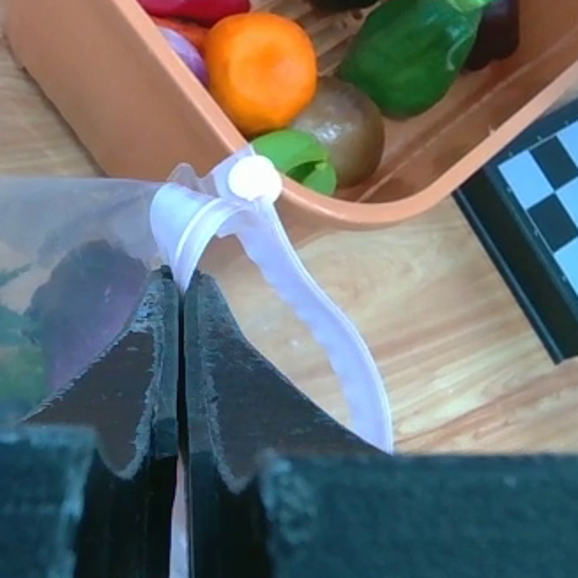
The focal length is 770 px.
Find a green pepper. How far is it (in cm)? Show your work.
Position in the image: (412, 41)
Opposite edges: (365, 24), (455, 76)
Apparent size = √((455 − 365)² + (76 − 24)²) = 104 px
Actual size ≈ 6.7 cm
Distance = focal length × actual size ÷ apparent size = 770 × 6.7 ÷ 104 = 49.6 cm
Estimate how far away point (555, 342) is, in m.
0.535
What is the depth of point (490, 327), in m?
0.532
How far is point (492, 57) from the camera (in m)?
0.537
